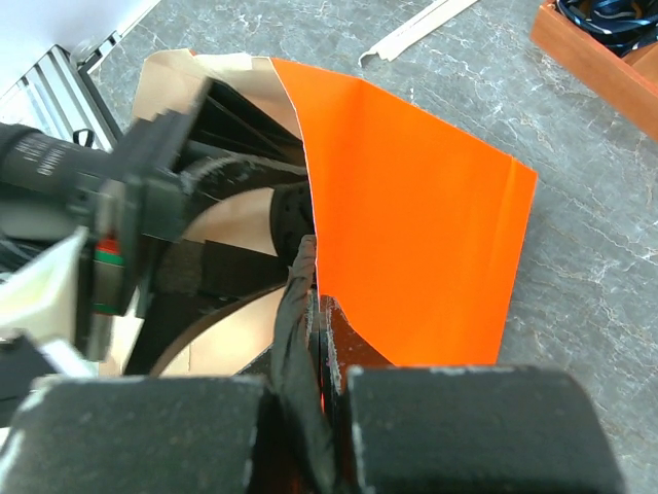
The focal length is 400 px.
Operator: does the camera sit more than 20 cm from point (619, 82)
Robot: Yes
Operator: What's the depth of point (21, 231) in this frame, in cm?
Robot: It's roughly 14.2 cm from the lens.
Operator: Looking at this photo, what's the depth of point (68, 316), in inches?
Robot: Roughly 4.8 in from the viewpoint.
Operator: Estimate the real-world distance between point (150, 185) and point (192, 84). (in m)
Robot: roughly 0.120 m
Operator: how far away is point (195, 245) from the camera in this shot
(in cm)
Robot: Somewhere near 23.4 cm.
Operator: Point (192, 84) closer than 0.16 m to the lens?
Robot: No
